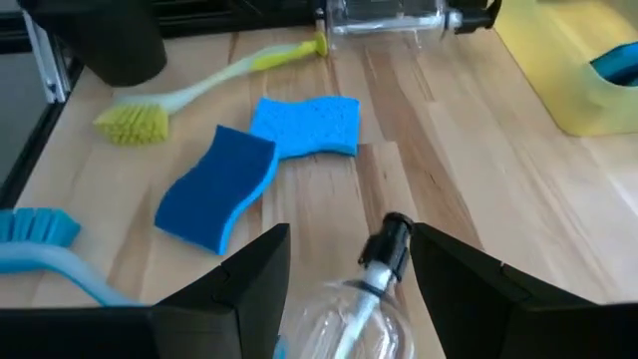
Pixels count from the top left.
Image-frame direction for moving the yellow bin at [556, 33] into line with the gripper: left or right? left
Going by the photo, to move the bottle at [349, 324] to where the yellow bin at [556, 33] is, would you go right or left? right
To place the sponge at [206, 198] at the yellow bin at [556, 33], would a person move it down or up in the picture? up
Camera-relative depth: does the yellow bin at [556, 33] move closer or farther to get to the bottle? closer
When the bottle is moved to the sponge, does it go right or left in the photo? left
vertically in the picture, does the bottle go down or up to reach the sponge? up
